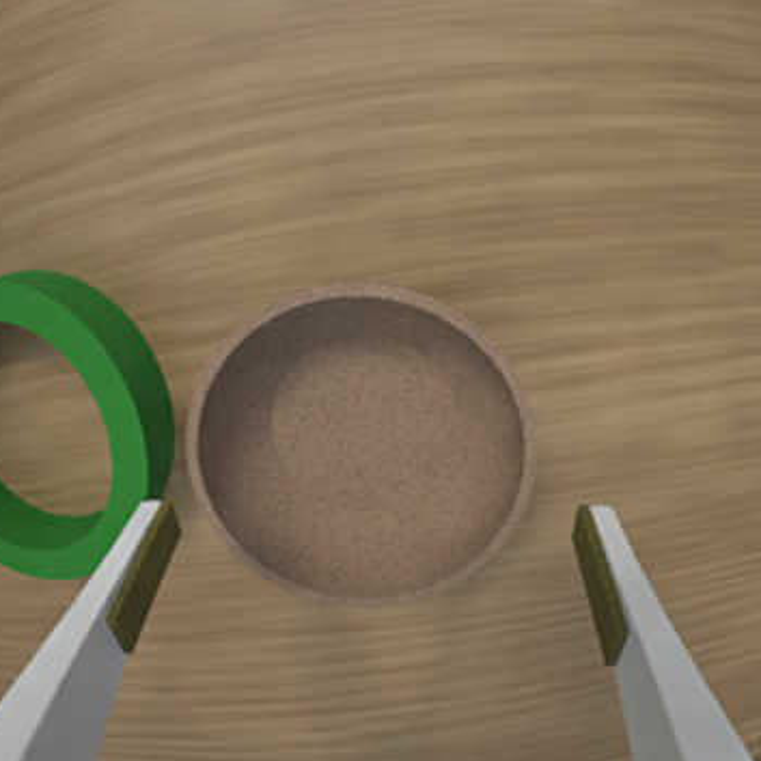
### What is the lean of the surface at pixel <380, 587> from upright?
8°

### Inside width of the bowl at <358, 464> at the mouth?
8.6cm

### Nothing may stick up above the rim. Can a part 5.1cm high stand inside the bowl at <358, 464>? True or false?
false

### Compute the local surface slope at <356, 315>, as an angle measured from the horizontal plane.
42°

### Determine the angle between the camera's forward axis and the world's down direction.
17°

